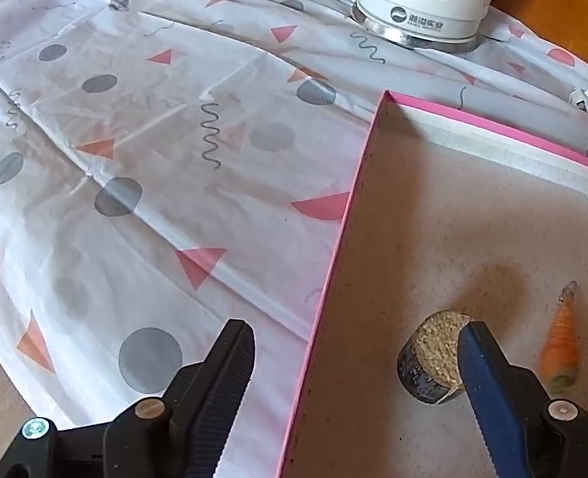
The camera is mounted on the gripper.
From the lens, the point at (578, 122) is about 11.3 inches away.
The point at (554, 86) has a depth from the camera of 14.4 inches.
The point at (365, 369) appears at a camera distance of 6.8 inches.
